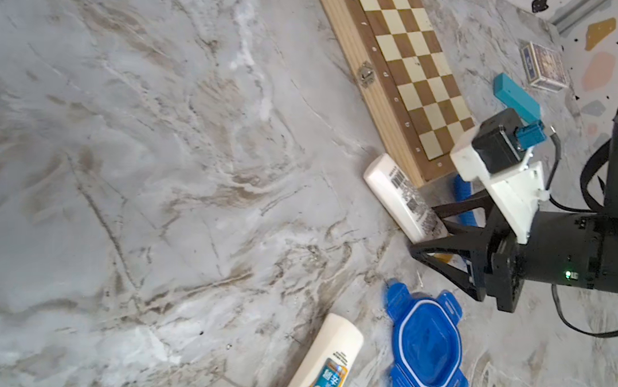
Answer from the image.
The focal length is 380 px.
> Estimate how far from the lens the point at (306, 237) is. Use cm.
33.1 centimetres
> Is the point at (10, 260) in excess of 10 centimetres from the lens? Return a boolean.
true
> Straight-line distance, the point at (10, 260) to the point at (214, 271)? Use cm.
11.7 centimetres
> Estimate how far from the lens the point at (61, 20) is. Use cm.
29.7 centimetres
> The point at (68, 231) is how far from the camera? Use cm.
24.9 centimetres
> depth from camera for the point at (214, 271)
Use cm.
28.3 centimetres
